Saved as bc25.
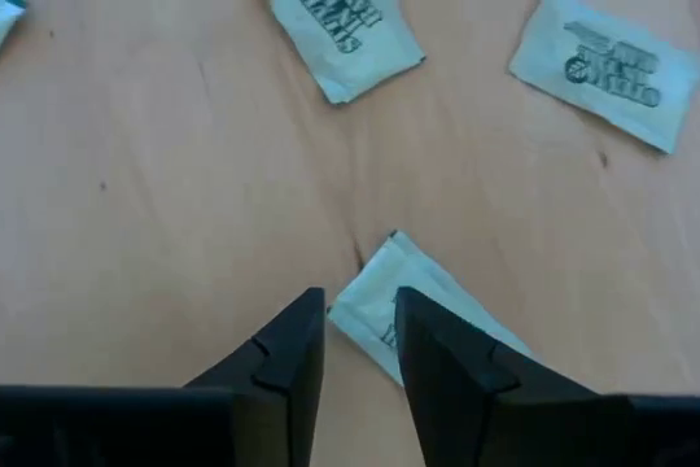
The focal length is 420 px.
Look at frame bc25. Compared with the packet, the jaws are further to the left in the image.
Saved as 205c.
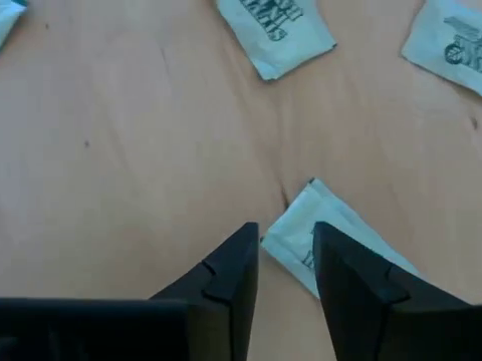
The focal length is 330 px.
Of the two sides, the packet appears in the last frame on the right.
